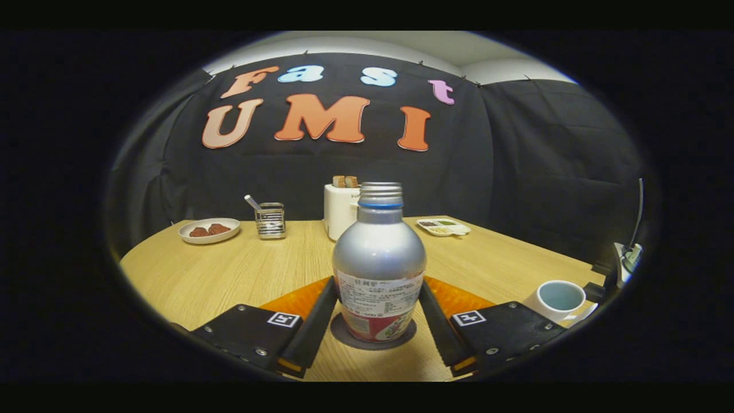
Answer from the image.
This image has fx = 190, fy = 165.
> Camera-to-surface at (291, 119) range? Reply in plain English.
It's roughly 61.9 centimetres from the lens.
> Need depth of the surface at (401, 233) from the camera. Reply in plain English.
Its depth is about 11.4 centimetres.
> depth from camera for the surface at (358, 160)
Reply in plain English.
Roughly 74.6 centimetres.
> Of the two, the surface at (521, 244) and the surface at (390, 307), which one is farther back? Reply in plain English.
The more distant is the surface at (521, 244).
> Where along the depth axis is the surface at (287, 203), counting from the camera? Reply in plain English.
The surface at (287, 203) sits about 72.2 centimetres away.
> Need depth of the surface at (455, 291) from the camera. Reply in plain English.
Looks like 10.8 centimetres.
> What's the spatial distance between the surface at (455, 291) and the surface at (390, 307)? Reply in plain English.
They're about 4.5 centimetres apart.
